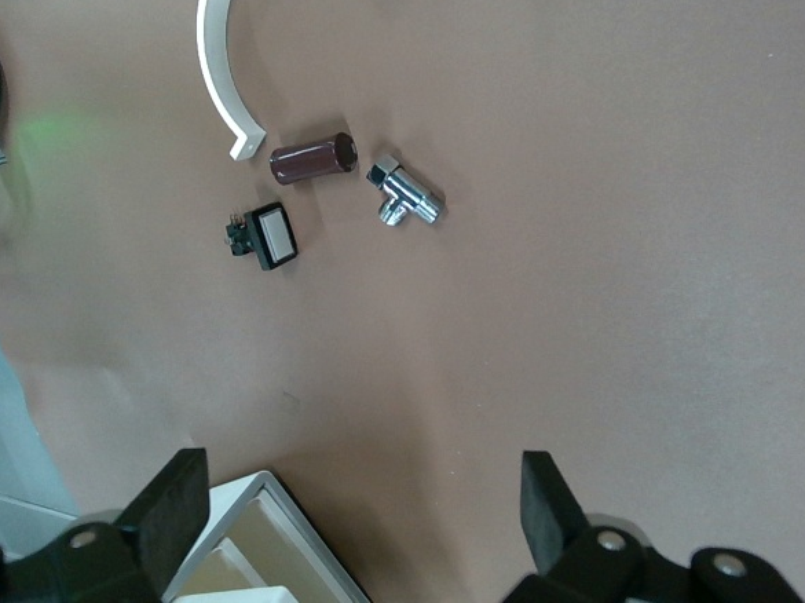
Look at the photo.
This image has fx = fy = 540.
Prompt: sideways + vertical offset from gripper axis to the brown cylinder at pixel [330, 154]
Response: 38 millimeters left, 131 millimeters up.

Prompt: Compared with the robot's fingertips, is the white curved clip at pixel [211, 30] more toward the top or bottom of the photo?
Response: Top.

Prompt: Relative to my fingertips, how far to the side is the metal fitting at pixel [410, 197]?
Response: 19 millimeters right.

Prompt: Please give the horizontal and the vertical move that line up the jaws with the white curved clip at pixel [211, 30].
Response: 130 millimeters left, 226 millimeters up.

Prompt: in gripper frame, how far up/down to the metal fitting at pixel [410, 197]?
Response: 100 millimeters up.

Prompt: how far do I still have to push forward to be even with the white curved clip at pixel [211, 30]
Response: 253 millimeters.

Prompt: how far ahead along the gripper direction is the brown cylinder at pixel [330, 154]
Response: 229 millimeters.

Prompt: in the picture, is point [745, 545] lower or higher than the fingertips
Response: Lower.

